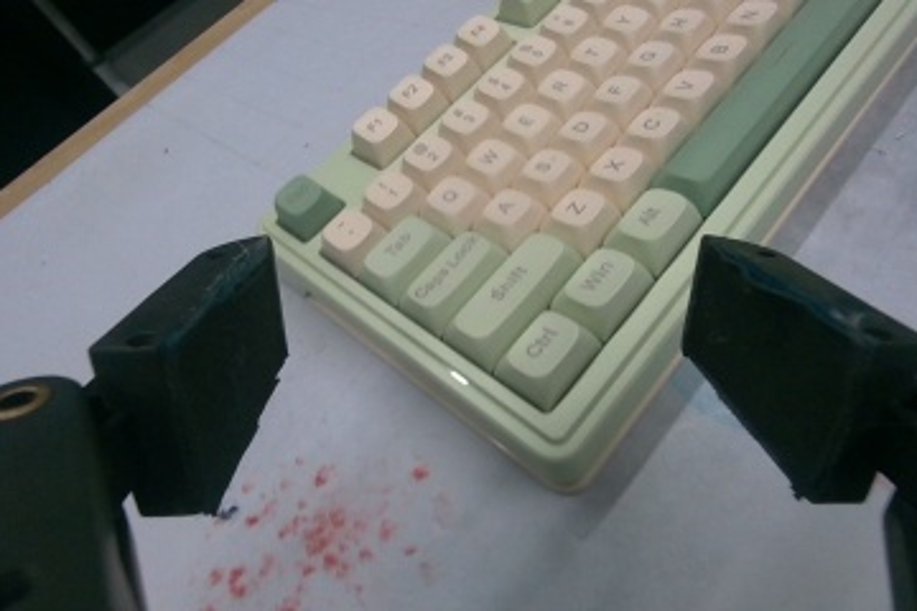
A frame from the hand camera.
If the image were rotated by 180 degrees, would the long green spacebar lie to the left or right of the Ctrl key at 556,350?
Left.
The arm sets a ruler down so it separates the Ctrl key at 556,350 from the long green spacebar. Which side of the ruler is the Ctrl key at 556,350 on in the image, left or right?
Left.
Printing this photo line by line beginning at the top, would the long green spacebar start printing later than the Ctrl key at 556,350?
No.
